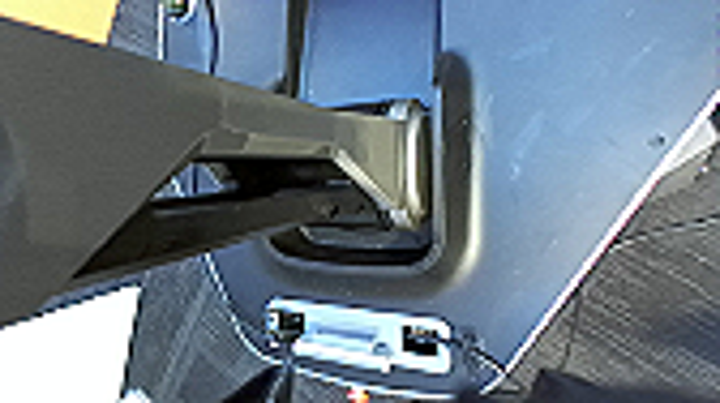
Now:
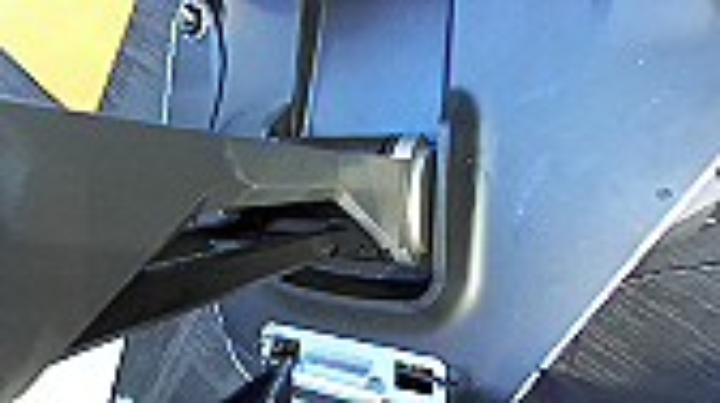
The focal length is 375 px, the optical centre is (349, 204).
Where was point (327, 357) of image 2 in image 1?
[333, 327]
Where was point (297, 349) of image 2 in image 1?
[303, 321]
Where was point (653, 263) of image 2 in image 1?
[651, 223]
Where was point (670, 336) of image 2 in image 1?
[670, 293]
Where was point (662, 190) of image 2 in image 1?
[656, 139]
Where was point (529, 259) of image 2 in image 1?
[527, 216]
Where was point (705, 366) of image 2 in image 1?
[703, 319]
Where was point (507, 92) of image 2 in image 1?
[499, 51]
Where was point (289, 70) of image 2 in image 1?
[280, 46]
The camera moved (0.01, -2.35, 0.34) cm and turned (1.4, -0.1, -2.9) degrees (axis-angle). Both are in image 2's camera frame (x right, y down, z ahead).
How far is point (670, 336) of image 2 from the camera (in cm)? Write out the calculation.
Match in image 1: (670, 293)
Lens distortion: small
With the camera's turn undone = (670, 293) rotated by (-1.4, 0.1, 2.9) degrees = (668, 319)
Disparity in y = 319 - 336 = -17 px
Pixels from centre = 319 - 204 = 115 px
Depth = (focal length * move down - pixels from centre * move ahead) / disparity = (375 * (-2.35) - 115 * 0.34) / (-17) = (-881.25 - 39.1) / (-17) = -920.35 / (-17) = 54.1 cm
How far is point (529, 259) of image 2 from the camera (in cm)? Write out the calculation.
Match in image 1: (527, 216)
Lens distortion: small
With the camera's turn undone = (527, 216) rotated by (-1.4, 0.1, 2.9) degrees = (527, 234)
Disparity in y = 234 - 259 = -25 px
Pixels from centre = 234 - 204 = 30 px
Depth = (focal length * move down - pixels from centre * move ahead) / disparity = (375 * (-2.35) - 30 * 0.34) / (-25) = (-881.25 - 10.2) / (-25) = -891.45 / (-25) = 35.7 cm
